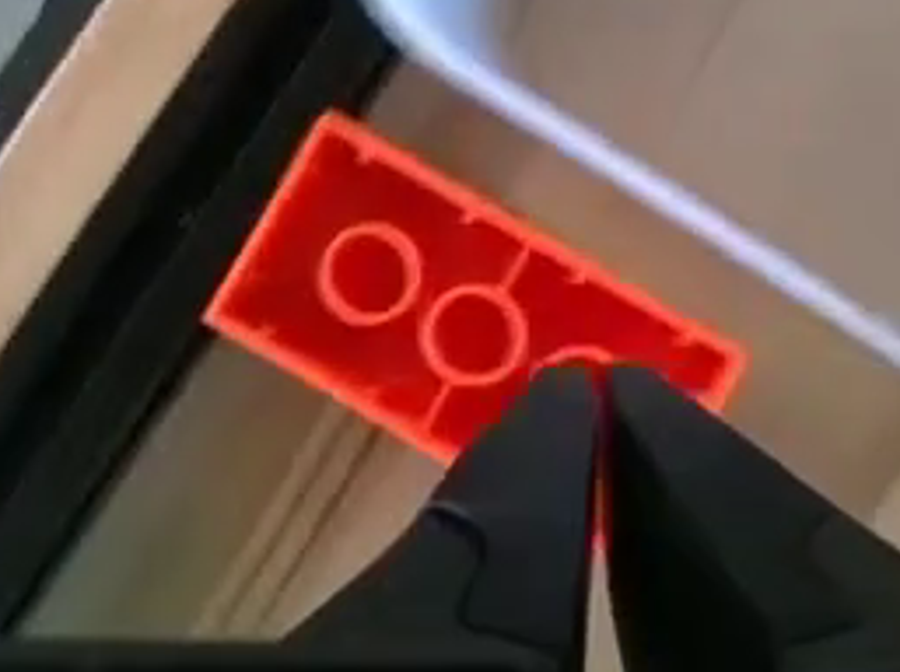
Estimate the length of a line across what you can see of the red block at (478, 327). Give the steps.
True span ~ 3.1 cm
Endpoints: (410, 443), (535, 233)
Span in the image = sqrt((535 - 410)**2 + (443 - 233)**2) = 244 px
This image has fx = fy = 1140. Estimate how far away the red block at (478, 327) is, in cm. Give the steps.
Distance = focal length * true span / span in the image = 1140 * 3.1 / 244 = 14.5 cm
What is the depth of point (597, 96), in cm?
16.4
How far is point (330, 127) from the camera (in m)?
0.146
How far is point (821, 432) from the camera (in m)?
0.161
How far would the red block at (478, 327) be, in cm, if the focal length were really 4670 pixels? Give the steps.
Distance = focal length * true span / span in the image = 4670 * 3.1 / 244 = 59.3 cm
